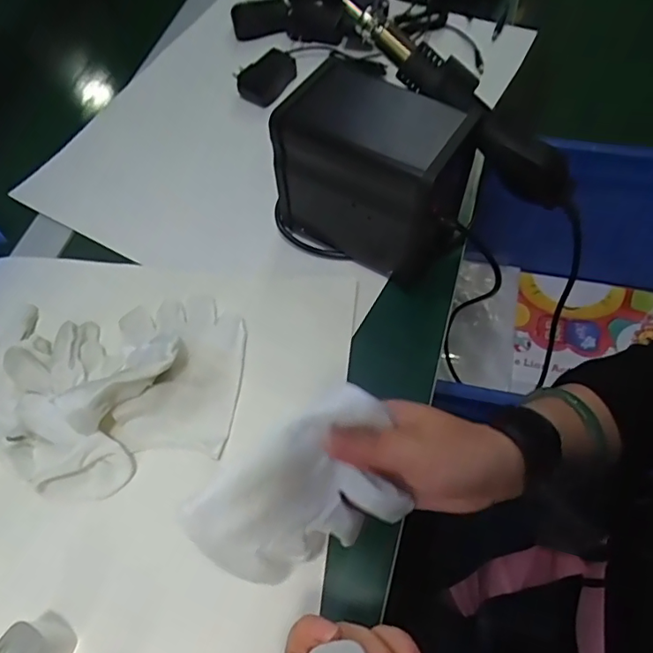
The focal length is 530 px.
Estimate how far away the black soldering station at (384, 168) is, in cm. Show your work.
Edges: (268, 122), (460, 206)
Real size ≈ 19.2 cm
Apparent size = √((460 - 268)² + (206 - 122)²) = 210 px
Depth = focal length · real size / apparent size = 530 · 19.2 / 210 = 48.5 cm
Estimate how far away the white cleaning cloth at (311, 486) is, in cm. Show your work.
Edges: (184, 527), (389, 421)
Real size ≈ 12.9 cm
Apparent size = √((389 - 184)² + (527 - 421)²) = 231 px
Depth = focal length · real size / apparent size = 530 · 12.9 / 231 = 29.6 cm
